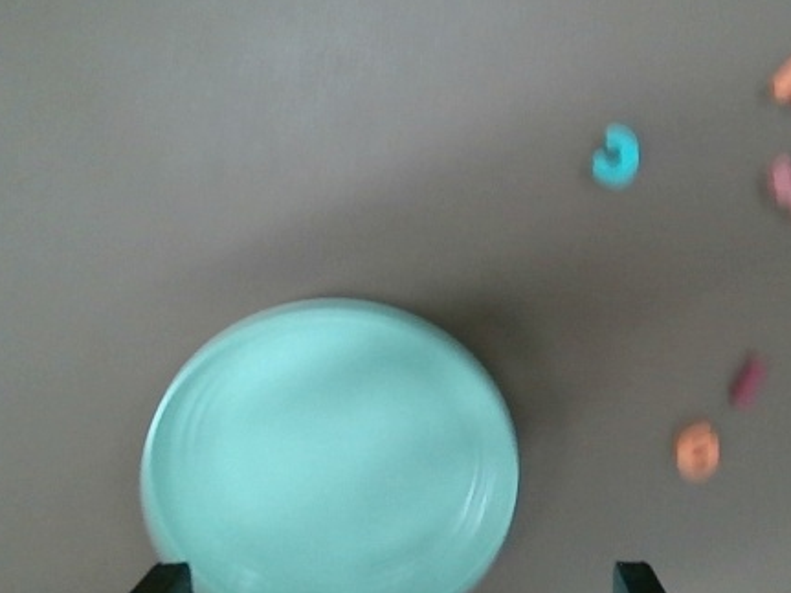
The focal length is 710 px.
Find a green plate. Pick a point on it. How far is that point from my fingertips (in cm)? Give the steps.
Where the fingertips would meet: at (405, 578), depth ≈ 16.4 cm
Green plate: at (331, 452), depth ≈ 39.3 cm
Ahead = object depth - fingertip depth = 39.3 - 16.4 = 22.9 cm
Right of the fingertips ≈ -5.5 cm
Down from the fingertips ≈ 1.7 cm
Total distance = √(ahead² + right² + down²) = √(22.9² + (-5.5)² + 1.7²) = 23.6 cm
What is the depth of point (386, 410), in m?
0.389
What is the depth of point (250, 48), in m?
0.343
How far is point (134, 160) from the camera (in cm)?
35.1
